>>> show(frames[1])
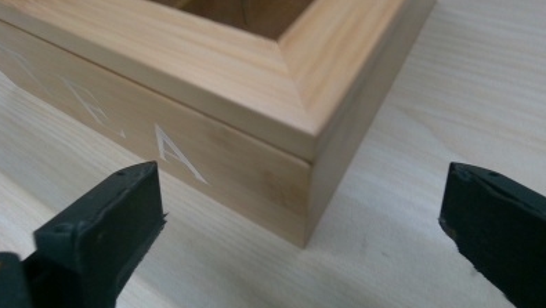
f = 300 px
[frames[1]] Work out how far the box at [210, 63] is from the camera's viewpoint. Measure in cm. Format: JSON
{"answer_cm": 8.1}
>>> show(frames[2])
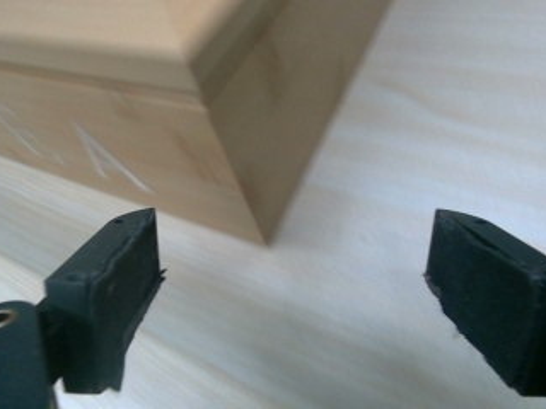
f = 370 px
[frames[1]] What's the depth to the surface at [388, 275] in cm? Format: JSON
{"answer_cm": 13.1}
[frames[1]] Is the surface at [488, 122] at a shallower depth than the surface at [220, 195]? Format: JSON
{"answer": false}
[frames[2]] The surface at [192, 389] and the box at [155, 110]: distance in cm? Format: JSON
{"answer_cm": 9.2}
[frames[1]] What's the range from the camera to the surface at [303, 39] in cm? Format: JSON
{"answer_cm": 8.5}
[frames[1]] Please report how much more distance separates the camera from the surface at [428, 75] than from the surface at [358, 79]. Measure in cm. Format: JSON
{"answer_cm": 11.2}
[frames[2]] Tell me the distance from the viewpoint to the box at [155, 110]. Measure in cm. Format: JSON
{"answer_cm": 9.8}
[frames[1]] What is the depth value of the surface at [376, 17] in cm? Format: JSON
{"answer_cm": 9.0}
